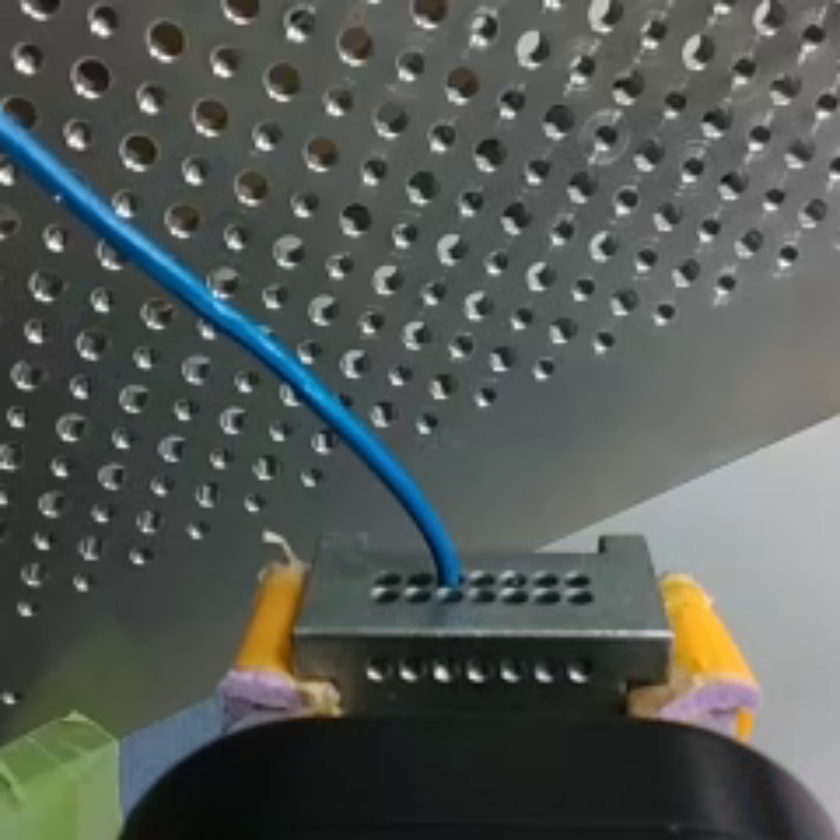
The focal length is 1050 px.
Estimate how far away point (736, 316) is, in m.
0.33
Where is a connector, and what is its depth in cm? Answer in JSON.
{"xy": [477, 607], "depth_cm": 11.6}
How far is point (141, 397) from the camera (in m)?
0.31
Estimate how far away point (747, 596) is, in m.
0.41
